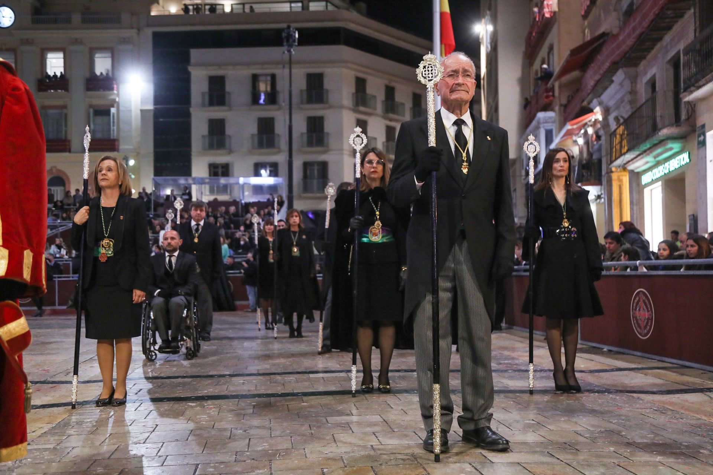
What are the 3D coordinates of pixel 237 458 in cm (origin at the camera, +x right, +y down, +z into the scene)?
(-66, 122, 445)

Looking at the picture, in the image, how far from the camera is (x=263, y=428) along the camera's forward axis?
5.29 meters

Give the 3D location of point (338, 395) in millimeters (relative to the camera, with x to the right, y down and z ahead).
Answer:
(-148, 1322, 6766)

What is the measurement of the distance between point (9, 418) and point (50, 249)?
24512 millimetres

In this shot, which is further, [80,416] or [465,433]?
[80,416]

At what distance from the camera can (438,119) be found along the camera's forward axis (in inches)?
191

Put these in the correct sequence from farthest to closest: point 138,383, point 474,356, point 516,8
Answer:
point 516,8
point 138,383
point 474,356

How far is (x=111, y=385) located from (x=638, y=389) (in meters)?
4.51

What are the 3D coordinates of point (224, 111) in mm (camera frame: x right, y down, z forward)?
(-8314, -7963, 50969)

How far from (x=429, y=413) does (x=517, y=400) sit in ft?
6.31

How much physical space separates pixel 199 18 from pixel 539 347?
43.8m

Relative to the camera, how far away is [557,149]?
24.0ft

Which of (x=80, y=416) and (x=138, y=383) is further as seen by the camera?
(x=138, y=383)

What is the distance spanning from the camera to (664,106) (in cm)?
1956

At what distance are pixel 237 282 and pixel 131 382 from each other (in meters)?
17.3

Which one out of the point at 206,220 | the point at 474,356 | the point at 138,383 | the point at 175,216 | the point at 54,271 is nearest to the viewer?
the point at 474,356

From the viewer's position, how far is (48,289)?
2181 cm

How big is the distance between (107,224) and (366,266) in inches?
90.0

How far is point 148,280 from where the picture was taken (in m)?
6.95

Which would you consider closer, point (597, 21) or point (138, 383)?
point (138, 383)

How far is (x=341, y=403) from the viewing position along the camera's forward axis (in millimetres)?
6270

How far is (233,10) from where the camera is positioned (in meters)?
53.6

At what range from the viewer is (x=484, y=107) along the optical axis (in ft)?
177
